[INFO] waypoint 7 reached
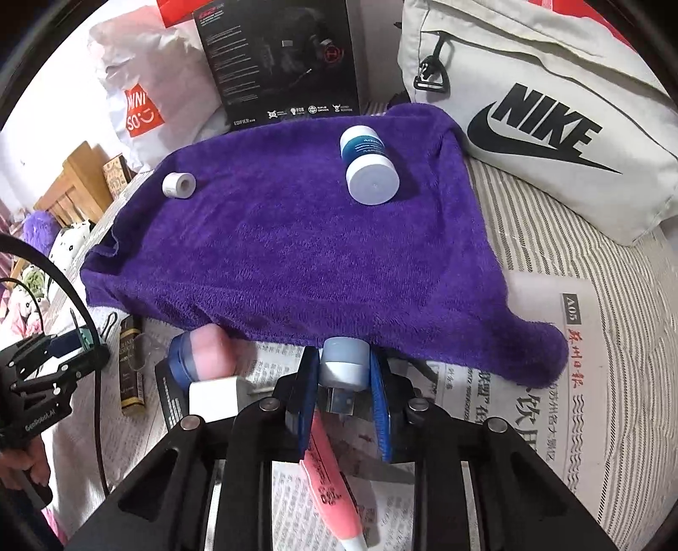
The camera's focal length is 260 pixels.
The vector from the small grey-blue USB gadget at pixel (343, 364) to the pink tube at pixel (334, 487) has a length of 6 cm.
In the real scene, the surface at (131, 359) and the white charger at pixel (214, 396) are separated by 10 cm, point to point.
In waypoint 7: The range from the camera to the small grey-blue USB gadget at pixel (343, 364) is 11 cm.
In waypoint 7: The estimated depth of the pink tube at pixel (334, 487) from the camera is 9 cm.
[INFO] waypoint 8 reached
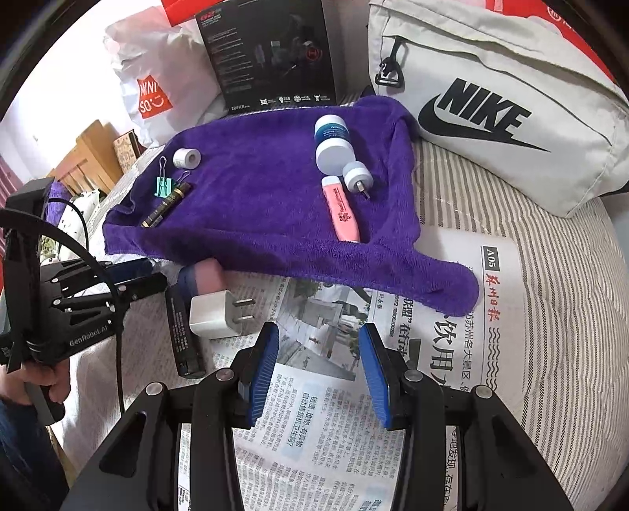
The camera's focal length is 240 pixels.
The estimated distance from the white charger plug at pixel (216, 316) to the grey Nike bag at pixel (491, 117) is 29 cm.
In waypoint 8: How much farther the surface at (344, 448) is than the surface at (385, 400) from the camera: 4 cm.
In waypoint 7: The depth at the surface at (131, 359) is 13 cm.
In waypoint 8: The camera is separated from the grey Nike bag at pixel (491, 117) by 15 cm.
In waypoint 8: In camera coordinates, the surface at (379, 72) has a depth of 20 cm.
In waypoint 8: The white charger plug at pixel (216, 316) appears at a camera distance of 14 cm.
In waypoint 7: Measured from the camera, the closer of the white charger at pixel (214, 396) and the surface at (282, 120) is the white charger at pixel (214, 396).
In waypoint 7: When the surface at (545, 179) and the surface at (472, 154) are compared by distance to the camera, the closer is the surface at (545, 179).
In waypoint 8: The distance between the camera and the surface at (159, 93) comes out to 26 cm.
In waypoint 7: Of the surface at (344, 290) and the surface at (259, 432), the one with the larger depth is the surface at (344, 290).
